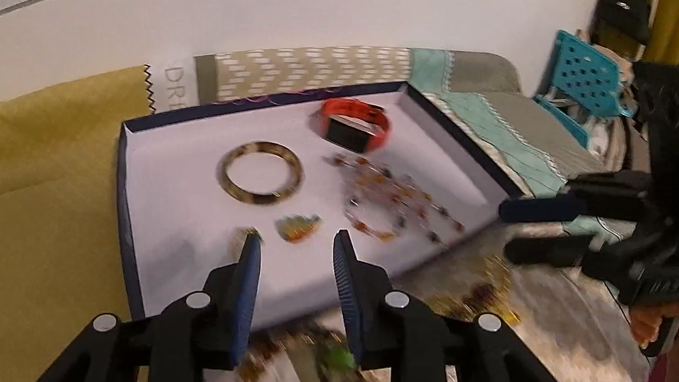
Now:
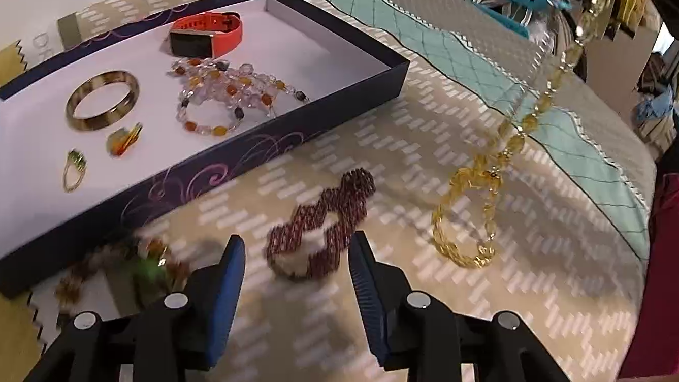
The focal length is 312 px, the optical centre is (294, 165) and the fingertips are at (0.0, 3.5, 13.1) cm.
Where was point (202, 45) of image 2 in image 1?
[354, 137]
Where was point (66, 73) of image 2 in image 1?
[209, 125]
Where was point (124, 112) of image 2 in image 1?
[290, 193]
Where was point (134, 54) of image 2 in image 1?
[283, 124]
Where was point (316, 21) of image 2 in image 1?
[447, 132]
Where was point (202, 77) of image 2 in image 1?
[367, 178]
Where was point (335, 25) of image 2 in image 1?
[465, 142]
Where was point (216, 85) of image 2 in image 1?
[380, 189]
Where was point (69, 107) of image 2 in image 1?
[222, 168]
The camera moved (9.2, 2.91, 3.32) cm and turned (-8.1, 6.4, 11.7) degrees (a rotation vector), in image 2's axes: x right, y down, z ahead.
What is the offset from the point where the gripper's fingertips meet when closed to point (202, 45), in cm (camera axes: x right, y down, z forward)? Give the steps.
In image 1: (354, 137)
Lens distortion: too large to triangulate
Depth by eye ~ 22.9 cm
Right of the camera ~ -7.4 cm
Down from the camera ~ -9.5 cm
Offset = (right, down, depth) - fingertips = (-7.4, -9.5, 22.9) - (0.0, 3.5, 13.1) = (-7.4, -13.0, 9.8) cm
Is that point where the fingertips would close? no
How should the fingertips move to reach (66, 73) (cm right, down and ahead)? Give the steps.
In image 1: (209, 125)
Lens distortion: too large to triangulate
Depth by eye ~ 21.1 cm
Right of the camera ~ -20.0 cm
Down from the camera ~ -8.0 cm
Offset = (right, down, depth) - fingertips = (-20.0, -8.0, 21.1) - (0.0, 3.5, 13.1) = (-20.0, -11.5, 8.0) cm
Is that point where the fingertips would close? no
